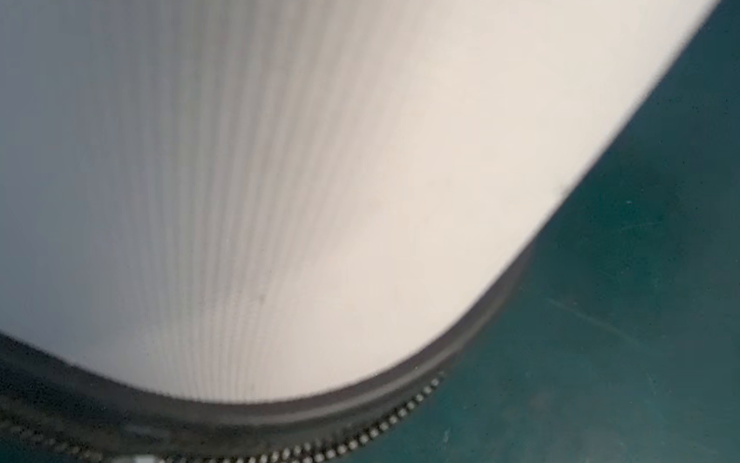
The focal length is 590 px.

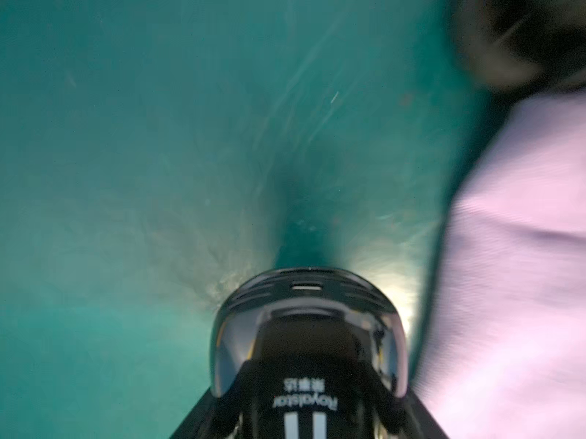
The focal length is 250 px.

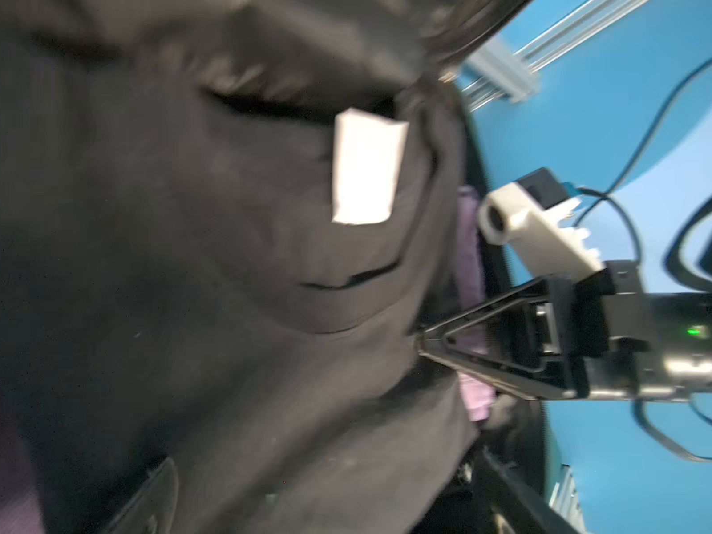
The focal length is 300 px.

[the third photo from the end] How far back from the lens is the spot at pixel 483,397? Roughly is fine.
0.22 m.
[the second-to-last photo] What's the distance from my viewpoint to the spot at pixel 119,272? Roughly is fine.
0.14 m.
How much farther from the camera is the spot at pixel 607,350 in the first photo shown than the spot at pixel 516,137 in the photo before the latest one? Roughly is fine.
0.14 m.
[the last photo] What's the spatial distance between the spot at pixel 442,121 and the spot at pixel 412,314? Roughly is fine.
0.11 m.
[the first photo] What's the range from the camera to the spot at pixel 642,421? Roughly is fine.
0.23 m.
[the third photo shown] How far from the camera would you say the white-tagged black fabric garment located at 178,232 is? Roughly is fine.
0.10 m.
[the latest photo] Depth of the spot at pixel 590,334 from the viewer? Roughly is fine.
0.17 m.
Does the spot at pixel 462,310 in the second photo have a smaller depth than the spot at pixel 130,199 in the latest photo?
No.
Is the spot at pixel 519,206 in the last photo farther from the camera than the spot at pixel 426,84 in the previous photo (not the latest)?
Yes.
